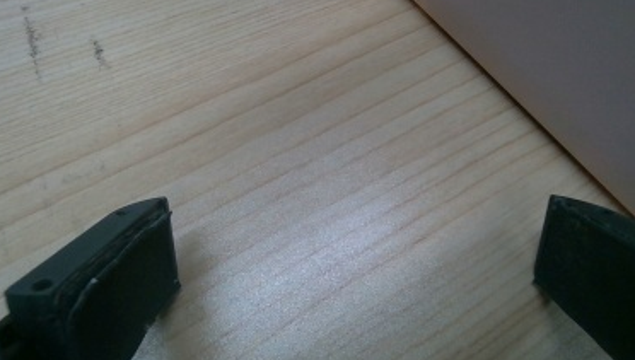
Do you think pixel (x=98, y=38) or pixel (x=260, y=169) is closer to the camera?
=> Pixel (x=98, y=38) and pixel (x=260, y=169) differ in depth, and the closer of them is pixel (x=260, y=169).
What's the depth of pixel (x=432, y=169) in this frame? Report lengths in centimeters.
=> Looking through the camera, pixel (x=432, y=169) is about 12.1 cm away.
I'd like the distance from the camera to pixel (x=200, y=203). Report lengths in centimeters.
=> The distance from the camera to pixel (x=200, y=203) is 11.3 cm.
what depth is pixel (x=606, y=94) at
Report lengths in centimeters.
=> The estimated depth of pixel (x=606, y=94) from the camera is 10.3 cm.
